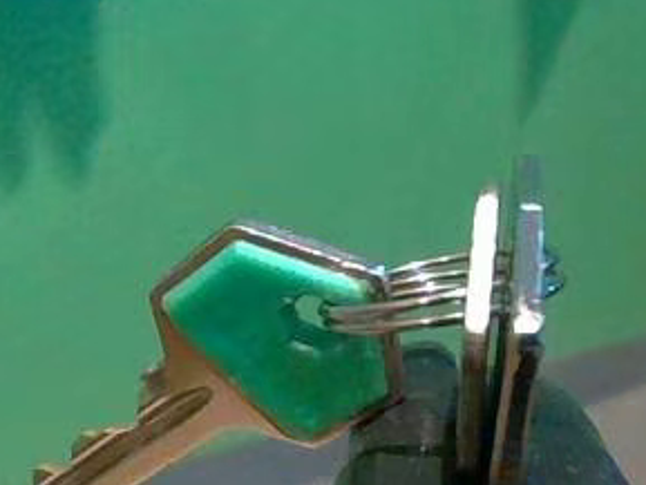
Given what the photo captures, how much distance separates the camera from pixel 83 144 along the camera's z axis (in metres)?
0.298

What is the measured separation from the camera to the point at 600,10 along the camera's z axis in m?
0.365

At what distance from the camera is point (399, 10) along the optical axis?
32.7 centimetres

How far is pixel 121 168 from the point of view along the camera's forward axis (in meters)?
0.307

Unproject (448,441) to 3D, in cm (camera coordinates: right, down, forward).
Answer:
(1.1, 1.8, 7.9)

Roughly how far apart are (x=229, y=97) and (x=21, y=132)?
67 mm

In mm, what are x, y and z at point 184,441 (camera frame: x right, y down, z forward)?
(-15, 23, 102)

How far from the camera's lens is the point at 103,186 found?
306mm

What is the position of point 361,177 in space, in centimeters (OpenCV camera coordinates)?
(1.5, -2.3, 34.7)

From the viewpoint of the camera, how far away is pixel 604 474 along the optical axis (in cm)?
7.3

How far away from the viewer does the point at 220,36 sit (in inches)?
11.97

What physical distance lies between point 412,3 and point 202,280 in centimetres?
25.0

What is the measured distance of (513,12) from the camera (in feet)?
1.141

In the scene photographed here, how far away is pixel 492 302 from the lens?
7.4cm

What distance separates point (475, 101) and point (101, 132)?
14.1 cm

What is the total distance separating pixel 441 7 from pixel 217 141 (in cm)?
9.4
